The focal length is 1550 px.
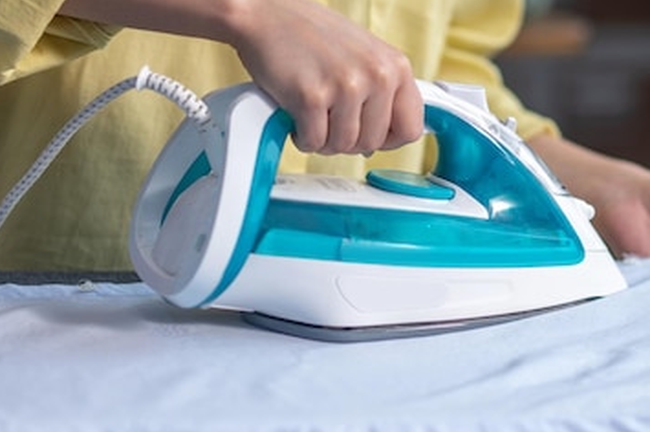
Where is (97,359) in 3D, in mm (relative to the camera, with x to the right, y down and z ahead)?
(-120, 76, 825)

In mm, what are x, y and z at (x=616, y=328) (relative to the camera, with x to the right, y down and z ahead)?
(176, 68, 937)

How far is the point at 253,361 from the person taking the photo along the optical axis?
838 mm

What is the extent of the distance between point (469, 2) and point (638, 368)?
54 centimetres

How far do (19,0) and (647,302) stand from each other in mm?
440

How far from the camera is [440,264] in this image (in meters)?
0.94

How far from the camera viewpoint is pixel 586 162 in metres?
1.21

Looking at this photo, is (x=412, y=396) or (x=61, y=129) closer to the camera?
(x=412, y=396)

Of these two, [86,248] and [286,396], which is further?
[86,248]

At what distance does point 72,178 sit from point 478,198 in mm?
279

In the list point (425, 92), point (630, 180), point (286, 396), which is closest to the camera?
point (286, 396)

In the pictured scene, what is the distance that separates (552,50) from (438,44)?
5.95 feet

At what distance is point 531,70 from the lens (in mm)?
3604

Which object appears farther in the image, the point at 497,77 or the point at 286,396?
the point at 497,77

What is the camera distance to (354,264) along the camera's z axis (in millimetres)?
910

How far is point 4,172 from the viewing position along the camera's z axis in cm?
107

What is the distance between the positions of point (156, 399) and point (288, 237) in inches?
7.0

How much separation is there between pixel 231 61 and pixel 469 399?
1.23ft

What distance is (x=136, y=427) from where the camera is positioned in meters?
0.73

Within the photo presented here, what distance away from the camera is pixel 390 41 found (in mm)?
1148

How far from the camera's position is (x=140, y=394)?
77 centimetres

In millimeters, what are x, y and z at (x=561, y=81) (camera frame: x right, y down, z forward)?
(582, -331, 3803)

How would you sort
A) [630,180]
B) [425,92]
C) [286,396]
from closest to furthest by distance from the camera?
[286,396]
[425,92]
[630,180]
